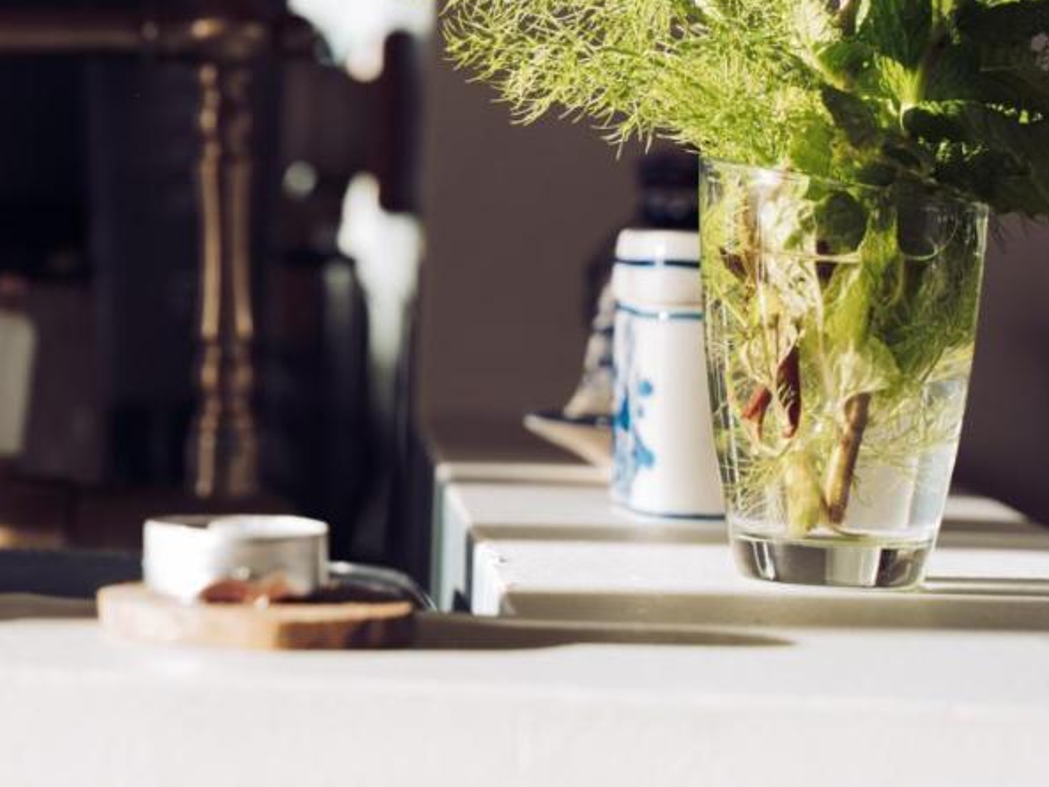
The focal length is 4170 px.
Ignoring perspective, which is bigger, the metal tin at pixel (236, 554) or the wooden coaster at pixel (257, 623)?
1. the metal tin 2. the wooden coaster
Answer: 2.
